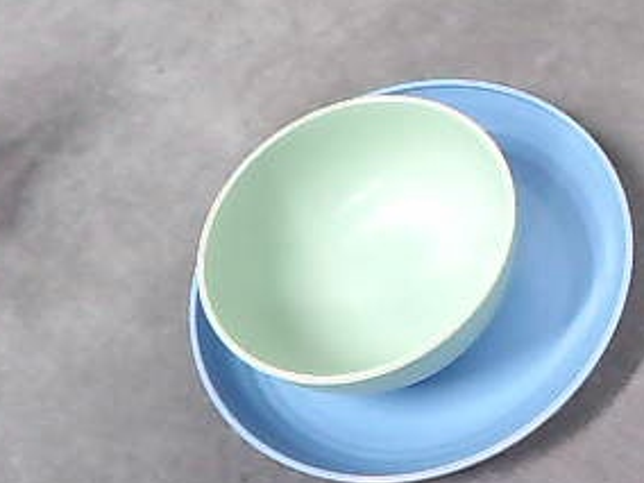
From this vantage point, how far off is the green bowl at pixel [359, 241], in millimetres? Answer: 482
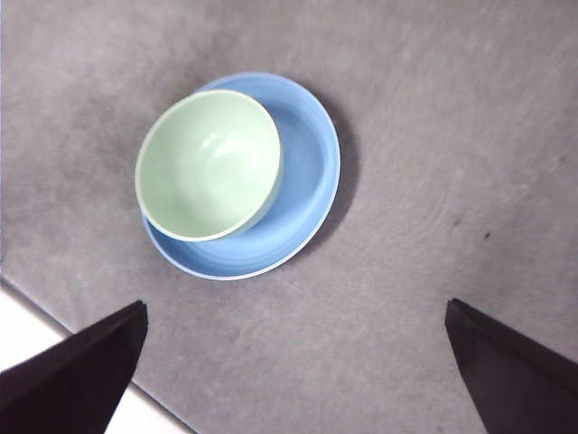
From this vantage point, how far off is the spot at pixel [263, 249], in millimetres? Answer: 373
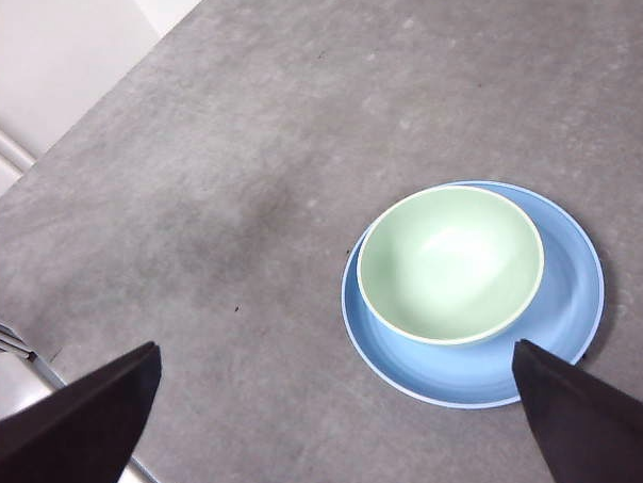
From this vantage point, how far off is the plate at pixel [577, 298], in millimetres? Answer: 362
